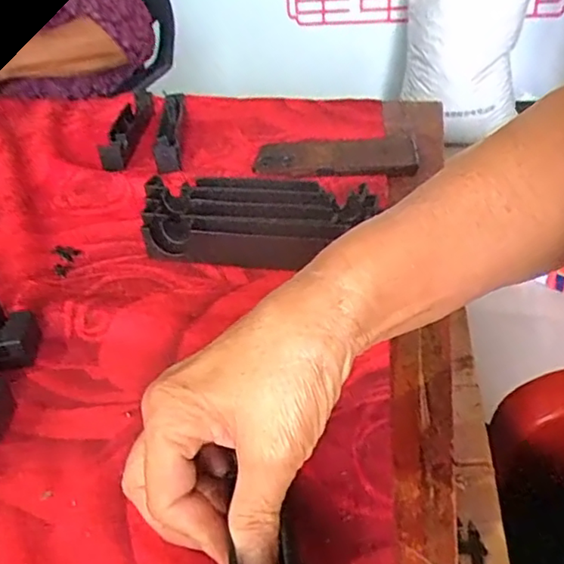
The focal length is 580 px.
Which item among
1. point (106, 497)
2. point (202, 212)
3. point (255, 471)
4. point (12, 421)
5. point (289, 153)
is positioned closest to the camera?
point (255, 471)

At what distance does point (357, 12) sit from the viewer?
6.408 feet

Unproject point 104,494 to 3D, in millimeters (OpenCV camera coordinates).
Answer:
(-88, 105, 288)

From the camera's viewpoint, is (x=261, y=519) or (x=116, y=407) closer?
(x=261, y=519)

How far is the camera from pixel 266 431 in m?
0.225

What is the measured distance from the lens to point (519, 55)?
5.395 feet

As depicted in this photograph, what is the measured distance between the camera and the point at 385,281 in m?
0.251

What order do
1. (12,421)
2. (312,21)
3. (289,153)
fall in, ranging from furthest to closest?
(312,21)
(289,153)
(12,421)

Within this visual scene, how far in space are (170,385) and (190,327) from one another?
150 mm

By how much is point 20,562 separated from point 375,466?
170mm

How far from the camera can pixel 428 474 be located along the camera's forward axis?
0.936ft

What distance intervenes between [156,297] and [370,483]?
208mm

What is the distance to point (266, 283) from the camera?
0.425m

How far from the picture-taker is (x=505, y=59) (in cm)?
162.2

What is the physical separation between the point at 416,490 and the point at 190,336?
0.175 meters

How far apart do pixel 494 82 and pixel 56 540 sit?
66.00 inches

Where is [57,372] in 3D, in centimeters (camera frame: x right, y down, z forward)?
(-14.1, 5.7, 36.5)

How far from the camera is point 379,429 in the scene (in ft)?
1.012

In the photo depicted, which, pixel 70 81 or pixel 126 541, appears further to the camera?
pixel 70 81

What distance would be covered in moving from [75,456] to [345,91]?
223.1 centimetres

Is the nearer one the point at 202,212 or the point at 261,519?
the point at 261,519

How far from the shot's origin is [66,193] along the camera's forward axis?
57.9 cm

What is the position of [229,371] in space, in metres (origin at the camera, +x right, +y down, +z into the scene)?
(-0.021, 0.036, 0.234)
